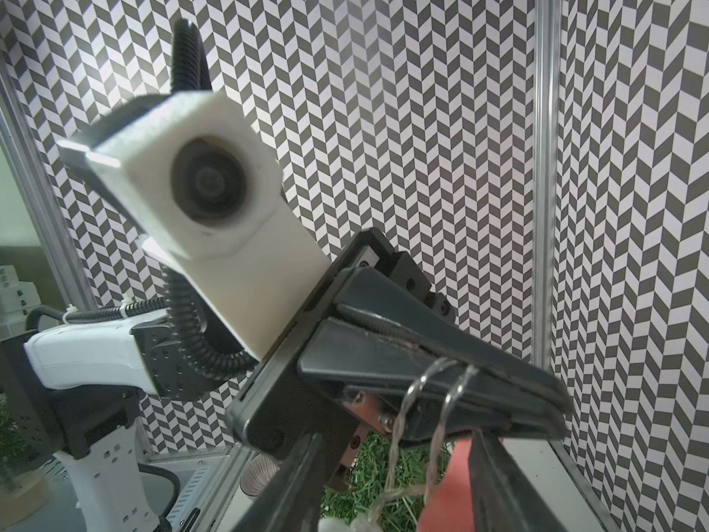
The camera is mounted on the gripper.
camera depth of the point at column 303, row 393 (millimeters): 108
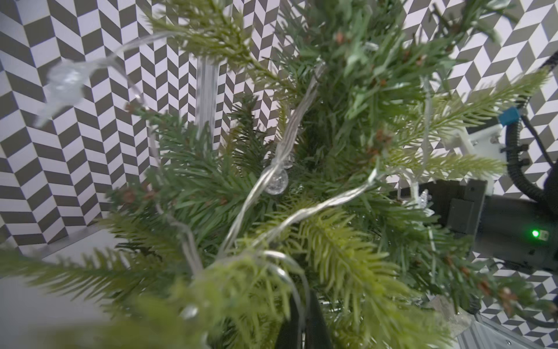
camera depth of the point at column 104, row 78 (millimeters): 308
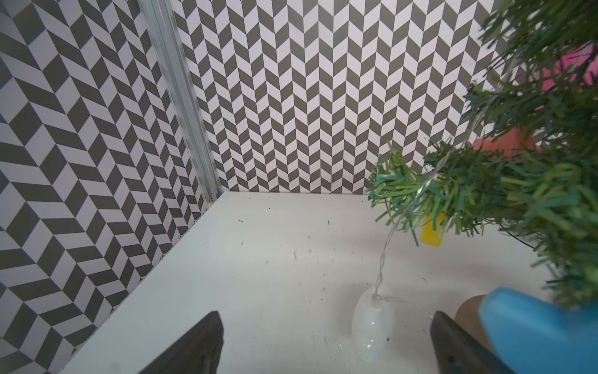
camera depth of the point at column 98, row 170 (millimeters): 298
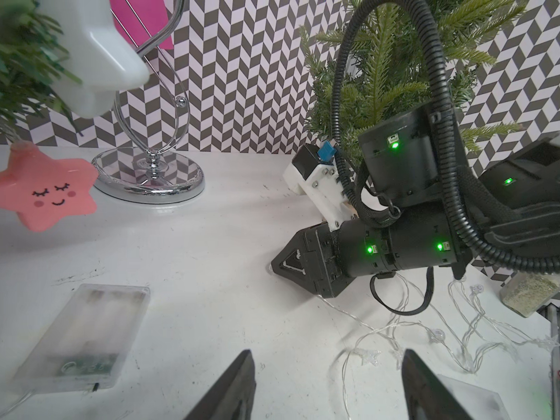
camera depth of the pink star at column 37, row 195 (millimeters): 174
